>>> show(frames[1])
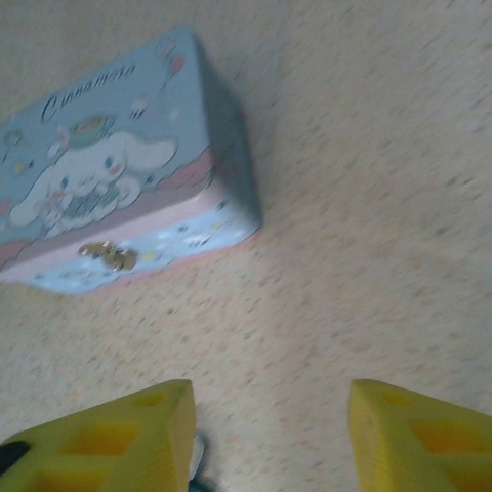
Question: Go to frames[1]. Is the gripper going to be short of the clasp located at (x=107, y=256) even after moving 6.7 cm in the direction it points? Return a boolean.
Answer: true

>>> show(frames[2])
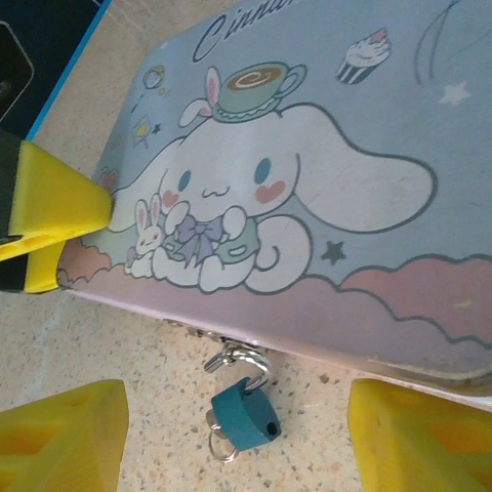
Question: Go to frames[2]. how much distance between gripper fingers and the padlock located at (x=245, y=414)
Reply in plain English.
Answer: It measures 6.0 cm.

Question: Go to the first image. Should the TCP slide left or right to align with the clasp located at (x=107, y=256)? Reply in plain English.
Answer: The clasp located at (x=107, y=256)? left.

